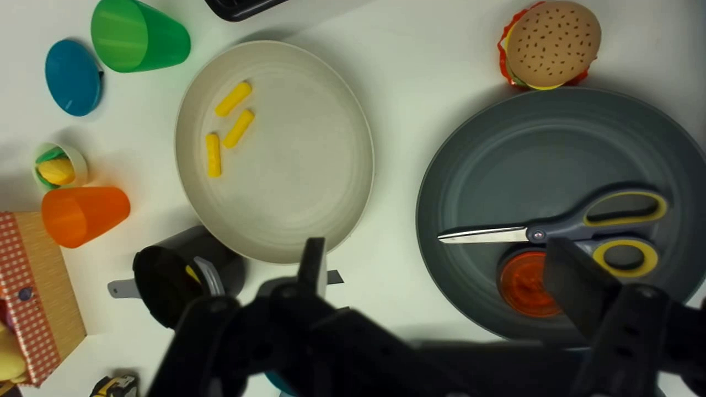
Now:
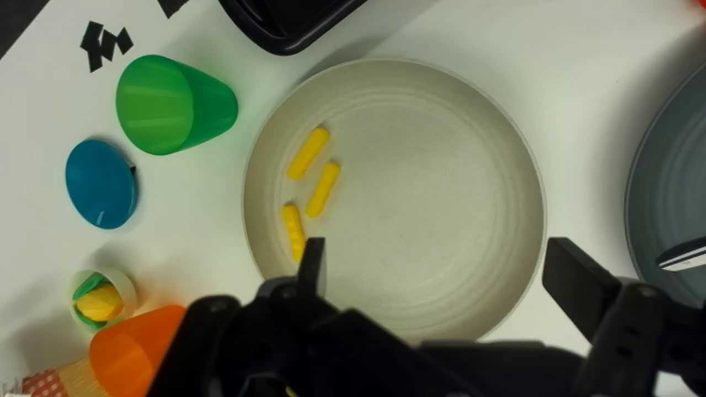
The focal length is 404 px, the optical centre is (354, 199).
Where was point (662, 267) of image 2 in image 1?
[439, 239]
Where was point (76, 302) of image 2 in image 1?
[38, 165]
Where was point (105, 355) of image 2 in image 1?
[53, 210]
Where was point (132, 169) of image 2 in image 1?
[100, 72]
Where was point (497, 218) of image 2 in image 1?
[351, 181]
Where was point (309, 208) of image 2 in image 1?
[226, 140]
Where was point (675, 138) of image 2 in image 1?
[463, 156]
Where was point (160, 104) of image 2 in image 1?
[124, 34]
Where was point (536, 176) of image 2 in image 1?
[372, 158]
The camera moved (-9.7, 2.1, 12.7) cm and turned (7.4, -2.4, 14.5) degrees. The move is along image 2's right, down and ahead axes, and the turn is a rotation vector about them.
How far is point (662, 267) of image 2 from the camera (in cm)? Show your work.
Same point in image 1: (439, 239)
Lens distortion: small
Corrected for the turn = (439, 239) rotated by (-7.4, 2.4, -14.5) degrees = (473, 267)
Parallax in x = 473 - 662 = -189 px
Pixels from centre = 473 - 354 = 119 px
Depth = (focal length * move right - pixels from centre * move ahead) / parallax = (404 * (-9.7) - 119 * 12.7) / (-189) = (-3918.8 - 1511.3) / (-189) = -5430.1 / (-189) = 28.7 cm
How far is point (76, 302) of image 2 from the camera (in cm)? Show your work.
Same point in image 1: (38, 165)
Lens distortion: small
Corrected for the turn = (38, 165) rotated by (-7.4, 2.4, -14.5) degrees = (69, 293)
Parallax in y = 293 - 302 = -9 px, too small to triangulate
Estimated depth ~ 43.2 cm
